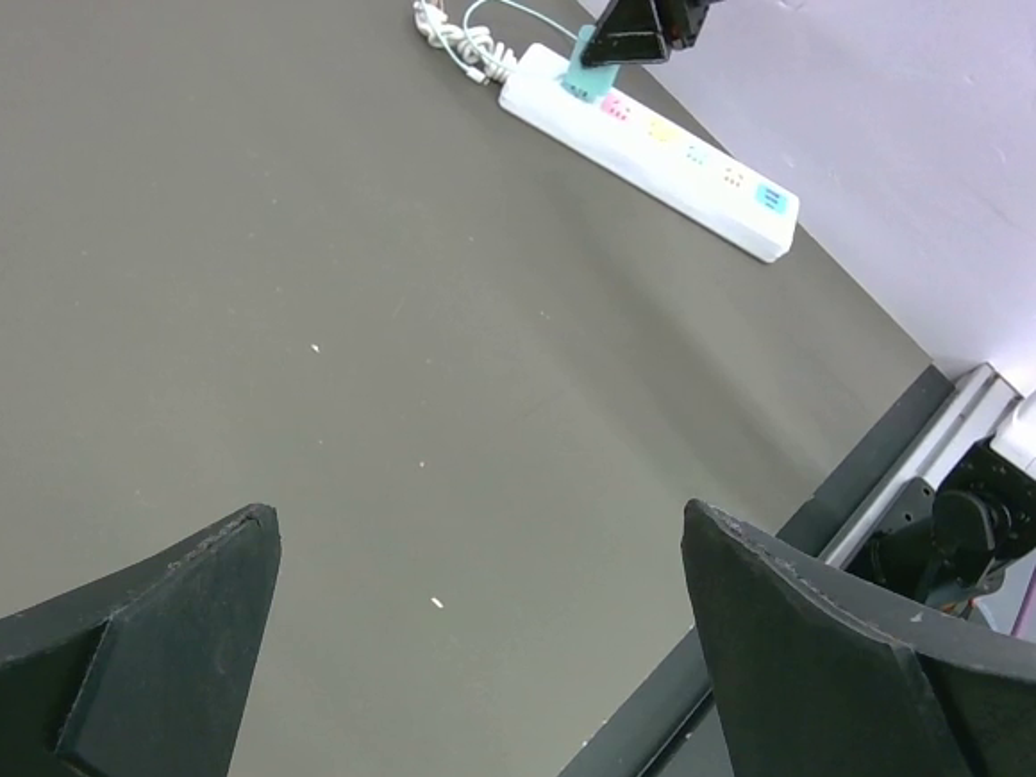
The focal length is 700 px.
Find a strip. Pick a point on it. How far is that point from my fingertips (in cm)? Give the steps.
Where the fingertips would meet: at (478, 519), depth ≈ 14.9 cm
Strip: at (679, 159), depth ≈ 64.8 cm
Forward = object depth − fingertip depth = 64.8 − 14.9 = 49.9 cm
Right of the fingertips ≈ 19.1 cm
Down from the fingertips ≈ -27.1 cm
Total distance = √(forward² + right² + down²) = √(49.9² + 19.1² + (-27.1)²) = 59.9 cm
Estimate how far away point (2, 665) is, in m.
0.068
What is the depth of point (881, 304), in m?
0.740
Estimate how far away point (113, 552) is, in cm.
37.3
